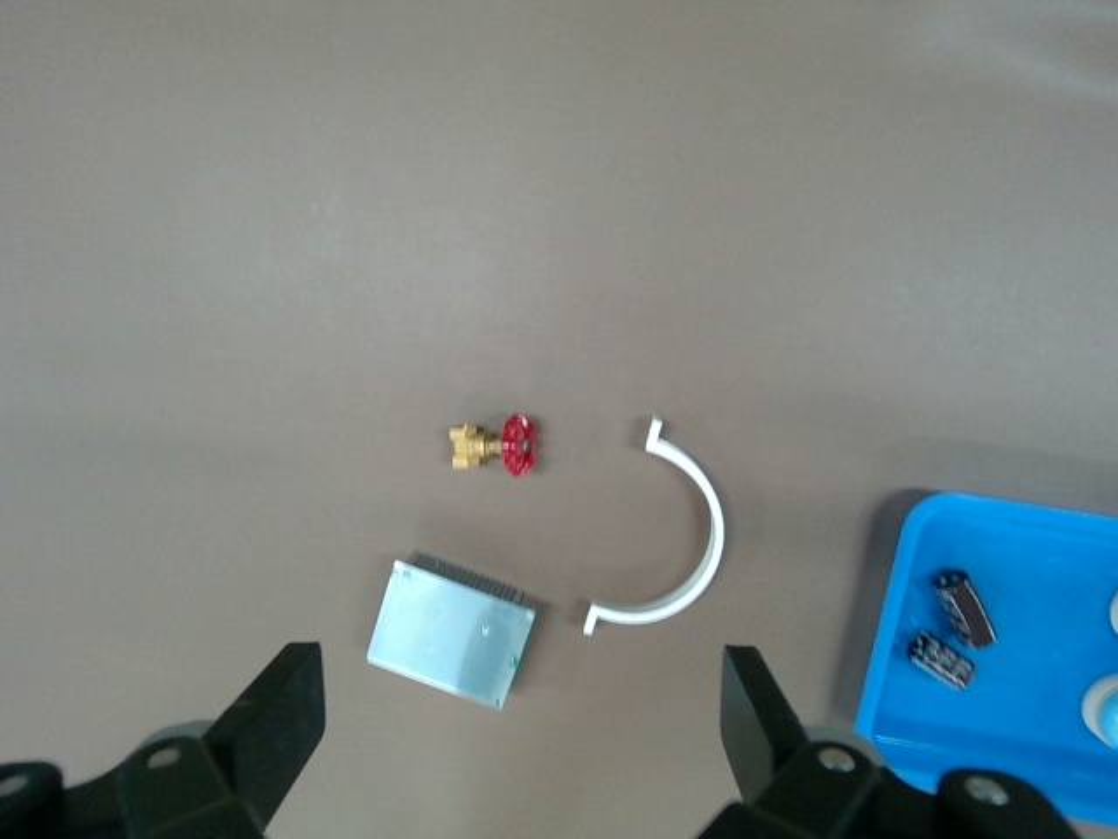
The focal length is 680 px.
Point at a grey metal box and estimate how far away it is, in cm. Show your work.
Pixel: (451, 630)
Edge pixels: (383, 604), (521, 653)
Span in the image = sqrt((521 - 383)^2 + (653 - 604)^2) = 146 px
True span: about 12.8 cm
Distance = focal length * true span / span in the image = 680 * 12.8 / 146 = 59.6 cm
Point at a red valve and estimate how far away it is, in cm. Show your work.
Pixel: (517, 441)
Edge pixels: (518, 415), (518, 476)
Span in the image = 476 - 415 = 61 px
True span: about 5.1 cm
Distance = focal length * true span / span in the image = 680 * 5.1 / 61 = 56.9 cm
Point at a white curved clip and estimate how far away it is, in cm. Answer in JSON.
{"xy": [685, 595], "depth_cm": 58.4}
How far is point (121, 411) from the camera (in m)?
0.627
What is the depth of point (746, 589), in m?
0.603
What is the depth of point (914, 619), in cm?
59.1
